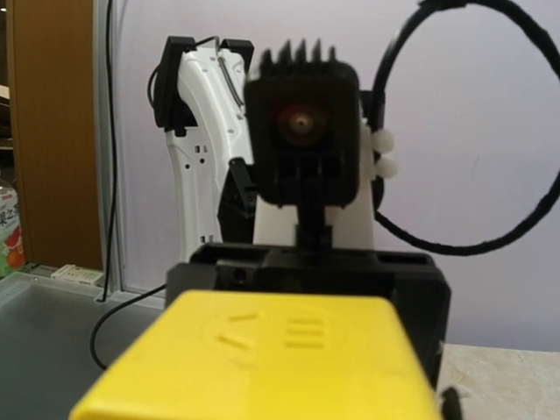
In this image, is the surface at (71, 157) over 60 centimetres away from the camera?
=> Yep
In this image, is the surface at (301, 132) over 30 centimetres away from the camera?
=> Nope
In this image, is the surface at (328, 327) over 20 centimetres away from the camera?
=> Nope
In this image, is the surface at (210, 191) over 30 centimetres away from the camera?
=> Yep
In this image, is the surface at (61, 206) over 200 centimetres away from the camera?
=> Nope
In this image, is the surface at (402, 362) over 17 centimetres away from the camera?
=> Nope
